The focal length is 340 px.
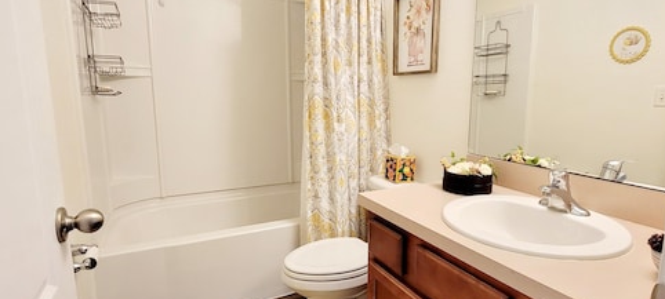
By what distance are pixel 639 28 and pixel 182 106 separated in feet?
8.17

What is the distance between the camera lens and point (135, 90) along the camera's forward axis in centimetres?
233

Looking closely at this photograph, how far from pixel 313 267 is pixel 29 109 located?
1.15 meters

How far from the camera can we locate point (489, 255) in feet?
2.54

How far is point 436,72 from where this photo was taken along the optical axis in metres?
1.72

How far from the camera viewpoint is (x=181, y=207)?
8.35 ft

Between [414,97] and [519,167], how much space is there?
2.45 ft

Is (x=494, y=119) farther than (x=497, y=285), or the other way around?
(x=494, y=119)

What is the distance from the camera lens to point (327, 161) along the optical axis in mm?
1989

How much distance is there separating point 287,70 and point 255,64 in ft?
0.81

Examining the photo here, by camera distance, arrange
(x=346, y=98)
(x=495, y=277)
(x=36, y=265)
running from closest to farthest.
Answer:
(x=36, y=265)
(x=495, y=277)
(x=346, y=98)

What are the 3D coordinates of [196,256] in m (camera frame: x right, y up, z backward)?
(-0.69, -0.55, -1.82)

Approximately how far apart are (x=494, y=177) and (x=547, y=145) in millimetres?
251

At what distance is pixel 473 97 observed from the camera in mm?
1527

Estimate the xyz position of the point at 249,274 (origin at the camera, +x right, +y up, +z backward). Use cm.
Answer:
(-46, -69, -194)

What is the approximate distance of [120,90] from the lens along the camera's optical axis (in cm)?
229

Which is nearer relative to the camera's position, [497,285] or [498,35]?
[497,285]

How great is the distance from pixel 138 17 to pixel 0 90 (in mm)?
2080

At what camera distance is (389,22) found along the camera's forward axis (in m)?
2.01

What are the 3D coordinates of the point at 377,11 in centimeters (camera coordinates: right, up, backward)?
(27, 82, -199)

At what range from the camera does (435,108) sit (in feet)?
5.77

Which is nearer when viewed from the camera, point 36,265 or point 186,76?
point 36,265

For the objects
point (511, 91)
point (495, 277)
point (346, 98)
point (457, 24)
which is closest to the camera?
point (495, 277)
